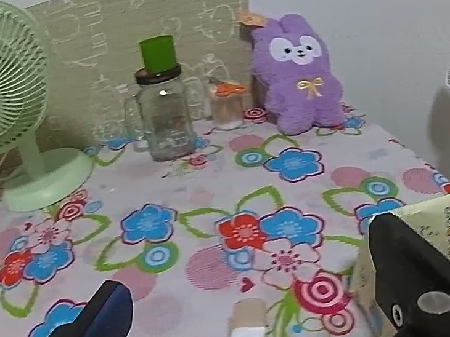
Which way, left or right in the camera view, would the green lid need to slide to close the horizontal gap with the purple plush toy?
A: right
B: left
A: right
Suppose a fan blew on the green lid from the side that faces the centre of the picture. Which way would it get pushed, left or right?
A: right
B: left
B: left
